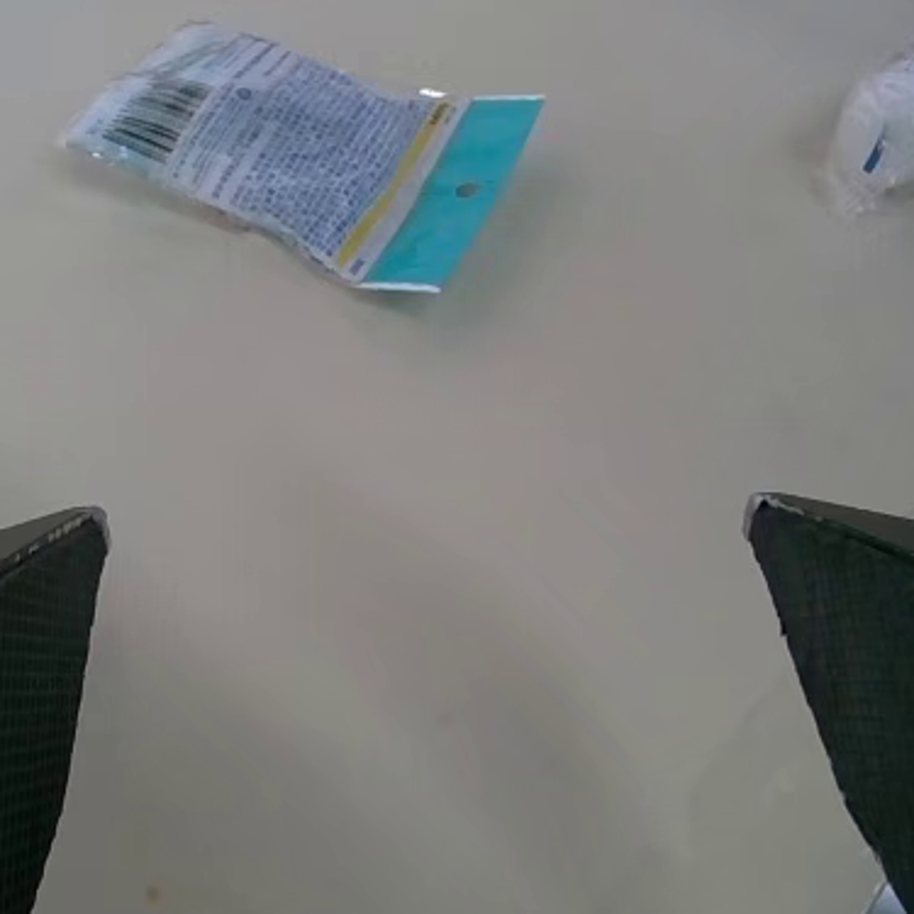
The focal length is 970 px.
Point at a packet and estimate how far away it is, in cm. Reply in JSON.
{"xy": [379, 184], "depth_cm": 22.1}
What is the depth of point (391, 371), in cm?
18.8
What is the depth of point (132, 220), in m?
0.20
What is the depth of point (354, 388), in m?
0.18
